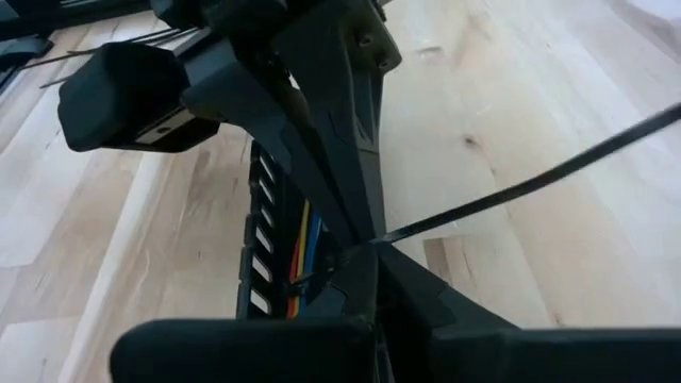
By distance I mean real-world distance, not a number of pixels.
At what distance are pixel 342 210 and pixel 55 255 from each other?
0.625ft

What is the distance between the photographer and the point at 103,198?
0.223 metres

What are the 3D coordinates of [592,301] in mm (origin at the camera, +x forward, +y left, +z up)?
(139, -102, -44)

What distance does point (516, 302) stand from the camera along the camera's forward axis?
0.144m

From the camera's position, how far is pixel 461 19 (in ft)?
0.880

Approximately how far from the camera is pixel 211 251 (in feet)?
0.606

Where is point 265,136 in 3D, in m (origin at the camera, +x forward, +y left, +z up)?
(0.122, 0.028, 0.020)

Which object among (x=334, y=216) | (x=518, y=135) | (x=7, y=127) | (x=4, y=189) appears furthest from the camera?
(x=7, y=127)

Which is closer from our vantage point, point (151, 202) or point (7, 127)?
point (151, 202)

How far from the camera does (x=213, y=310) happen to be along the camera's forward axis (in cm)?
16.5

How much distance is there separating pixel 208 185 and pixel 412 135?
0.425 ft

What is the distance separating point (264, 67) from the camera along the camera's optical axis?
0.123 metres

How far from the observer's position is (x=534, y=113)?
20.2cm

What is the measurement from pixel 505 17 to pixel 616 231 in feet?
0.607

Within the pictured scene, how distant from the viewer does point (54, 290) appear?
18.8 cm

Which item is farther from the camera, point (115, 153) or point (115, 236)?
point (115, 153)

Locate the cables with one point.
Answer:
(298,261)

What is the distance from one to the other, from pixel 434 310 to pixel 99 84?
0.139 m
